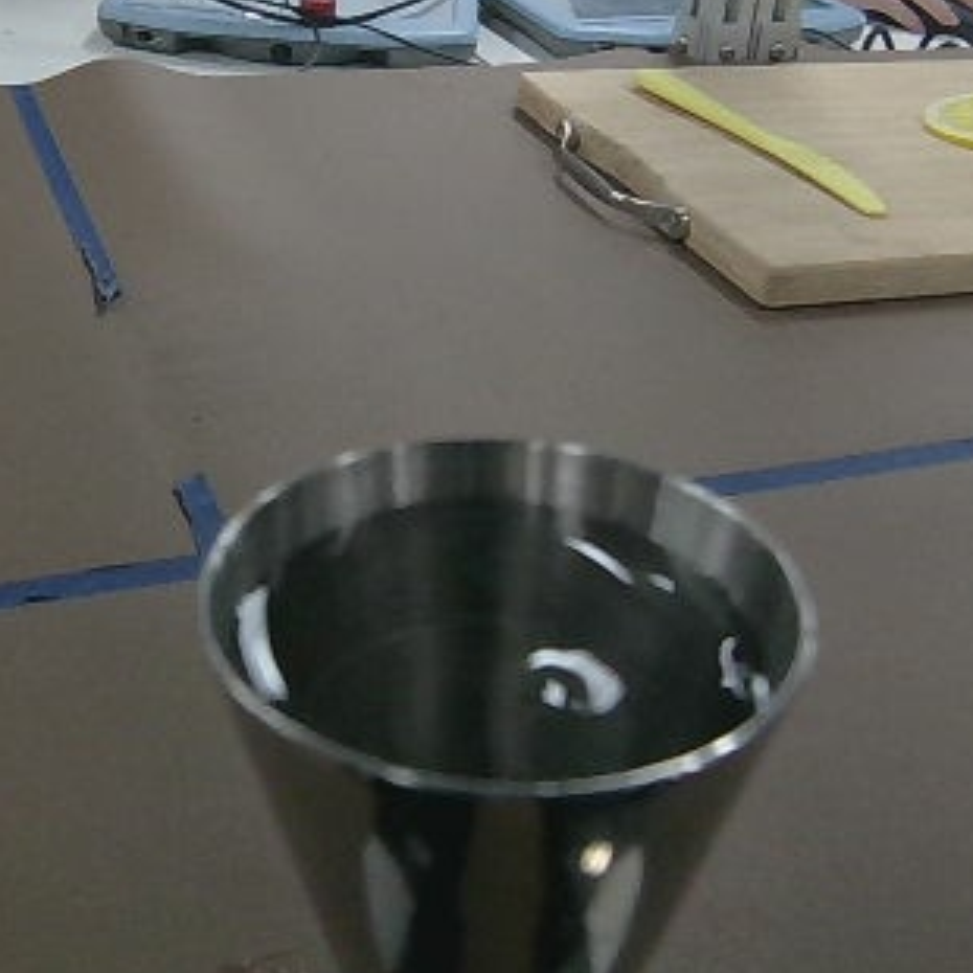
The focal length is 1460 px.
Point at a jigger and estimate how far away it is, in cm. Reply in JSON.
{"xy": [510, 663], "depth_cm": 13.0}
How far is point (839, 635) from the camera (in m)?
0.367
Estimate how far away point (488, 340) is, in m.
0.501
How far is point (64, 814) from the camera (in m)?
0.297
